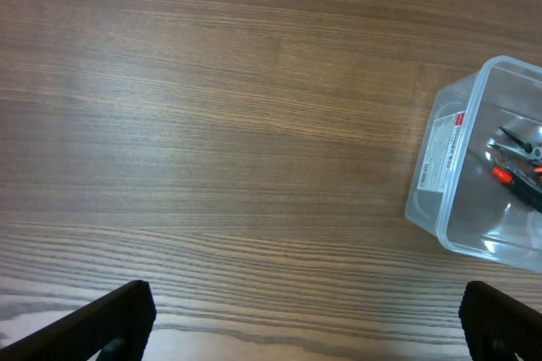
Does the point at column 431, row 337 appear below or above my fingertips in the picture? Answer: The point at column 431, row 337 appears below the fingertips in the picture.
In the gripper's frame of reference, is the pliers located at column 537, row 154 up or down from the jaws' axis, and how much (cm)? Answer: The gripper should go 7.3 cm down.
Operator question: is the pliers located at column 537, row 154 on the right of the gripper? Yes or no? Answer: yes
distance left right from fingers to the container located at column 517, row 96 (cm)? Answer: 24.4 cm right, approximately.
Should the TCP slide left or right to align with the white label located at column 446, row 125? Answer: It's right for the white label located at column 446, row 125.
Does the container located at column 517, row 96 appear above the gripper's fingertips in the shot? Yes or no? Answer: Yes.
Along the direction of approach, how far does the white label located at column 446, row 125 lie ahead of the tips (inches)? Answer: 9.9 in along the approach axis.
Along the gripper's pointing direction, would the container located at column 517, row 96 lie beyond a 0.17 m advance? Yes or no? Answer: yes
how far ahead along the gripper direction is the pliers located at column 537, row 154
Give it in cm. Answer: I'd say 30.1 cm.
